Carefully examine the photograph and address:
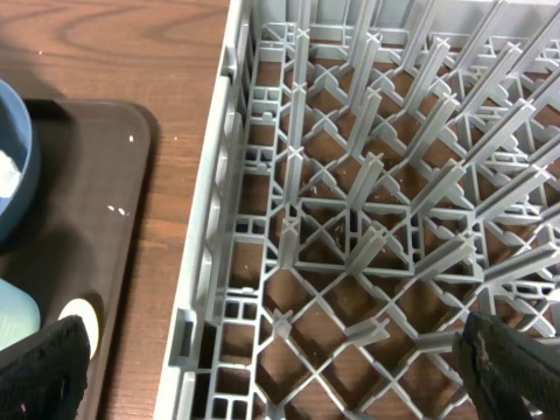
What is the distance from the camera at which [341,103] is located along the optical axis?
1.206 ft

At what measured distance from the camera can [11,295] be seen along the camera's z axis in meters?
0.251

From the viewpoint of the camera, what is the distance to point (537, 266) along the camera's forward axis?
0.797 ft

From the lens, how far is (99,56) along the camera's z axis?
0.394 metres

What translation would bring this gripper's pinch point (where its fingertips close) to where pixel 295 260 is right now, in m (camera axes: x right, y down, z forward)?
(0.016, 0.005, 0.200)

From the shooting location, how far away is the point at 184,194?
336 mm

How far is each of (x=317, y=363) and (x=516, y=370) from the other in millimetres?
227

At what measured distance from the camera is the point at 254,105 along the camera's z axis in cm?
35.4

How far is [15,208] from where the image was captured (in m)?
0.285

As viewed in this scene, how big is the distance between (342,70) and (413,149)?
0.110 meters

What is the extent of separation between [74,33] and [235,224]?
0.298 metres

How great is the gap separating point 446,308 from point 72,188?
331mm

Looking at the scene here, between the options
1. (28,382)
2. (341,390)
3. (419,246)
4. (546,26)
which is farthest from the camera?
(546,26)

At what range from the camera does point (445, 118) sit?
0.279 metres

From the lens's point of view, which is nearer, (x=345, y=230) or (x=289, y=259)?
(x=289, y=259)

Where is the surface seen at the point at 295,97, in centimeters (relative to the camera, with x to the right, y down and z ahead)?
(1.1, -8.1, 27.4)

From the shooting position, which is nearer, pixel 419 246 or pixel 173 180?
pixel 419 246

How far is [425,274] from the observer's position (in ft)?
0.941

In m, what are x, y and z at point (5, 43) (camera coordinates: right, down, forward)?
(-0.300, -0.182, 0.399)

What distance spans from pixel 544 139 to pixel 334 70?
0.656 feet

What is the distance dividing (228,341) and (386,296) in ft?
0.404

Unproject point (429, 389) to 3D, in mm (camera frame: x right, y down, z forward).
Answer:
(109, 131, 278)

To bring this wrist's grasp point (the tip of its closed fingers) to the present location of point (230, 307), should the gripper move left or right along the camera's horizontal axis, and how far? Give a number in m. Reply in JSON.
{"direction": "left", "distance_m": 0.034}

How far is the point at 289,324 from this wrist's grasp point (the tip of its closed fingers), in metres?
0.189

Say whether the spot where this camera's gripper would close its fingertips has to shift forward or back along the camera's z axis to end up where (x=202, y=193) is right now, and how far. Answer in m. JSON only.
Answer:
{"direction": "forward", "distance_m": 0.131}

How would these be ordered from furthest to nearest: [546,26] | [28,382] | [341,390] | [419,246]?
[546,26] > [419,246] > [341,390] > [28,382]

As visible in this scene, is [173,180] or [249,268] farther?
[173,180]
